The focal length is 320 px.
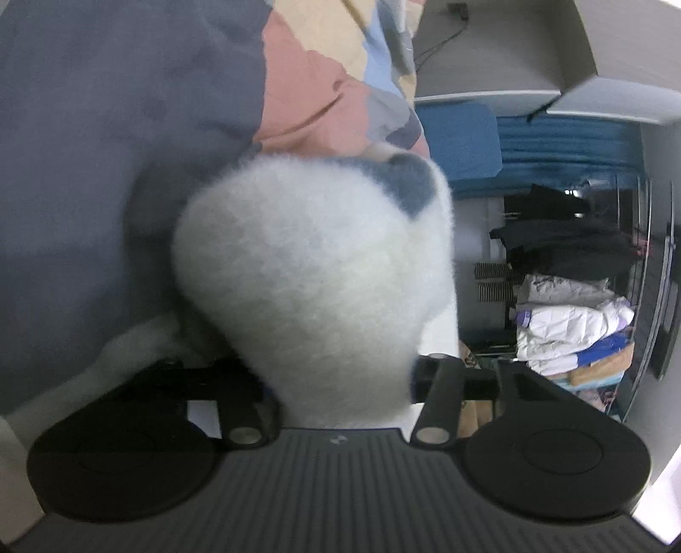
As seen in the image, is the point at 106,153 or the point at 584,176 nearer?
the point at 106,153

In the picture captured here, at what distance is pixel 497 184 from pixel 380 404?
235.2 centimetres

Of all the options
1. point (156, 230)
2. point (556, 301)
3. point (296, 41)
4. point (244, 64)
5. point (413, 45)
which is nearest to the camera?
point (156, 230)

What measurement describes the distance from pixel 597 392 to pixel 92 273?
2406 millimetres

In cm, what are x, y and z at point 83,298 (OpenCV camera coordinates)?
(-8.1, 0.9, 7.6)

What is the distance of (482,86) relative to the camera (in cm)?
120.8

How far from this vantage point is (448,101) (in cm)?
132.1

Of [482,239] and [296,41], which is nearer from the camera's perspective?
[296,41]

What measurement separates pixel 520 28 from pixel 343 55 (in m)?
1.449

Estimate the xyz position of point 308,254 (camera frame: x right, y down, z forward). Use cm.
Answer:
(-0.9, -0.4, 9.2)

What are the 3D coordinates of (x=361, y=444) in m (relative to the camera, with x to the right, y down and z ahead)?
(0.004, 0.036, 0.058)

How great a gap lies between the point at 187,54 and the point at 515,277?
2.191 meters

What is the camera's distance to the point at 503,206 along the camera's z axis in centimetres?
211.0

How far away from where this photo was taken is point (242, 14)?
0.443ft

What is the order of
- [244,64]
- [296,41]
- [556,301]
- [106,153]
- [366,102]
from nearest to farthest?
[106,153], [244,64], [296,41], [366,102], [556,301]

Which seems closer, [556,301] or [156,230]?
[156,230]

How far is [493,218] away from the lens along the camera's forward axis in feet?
7.240

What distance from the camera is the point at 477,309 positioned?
2.234m

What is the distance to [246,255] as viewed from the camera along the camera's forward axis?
9.1cm

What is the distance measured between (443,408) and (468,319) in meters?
2.423

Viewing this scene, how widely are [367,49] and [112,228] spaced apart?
1.359 ft

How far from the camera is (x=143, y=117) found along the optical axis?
0.303 ft

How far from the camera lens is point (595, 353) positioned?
1243 mm
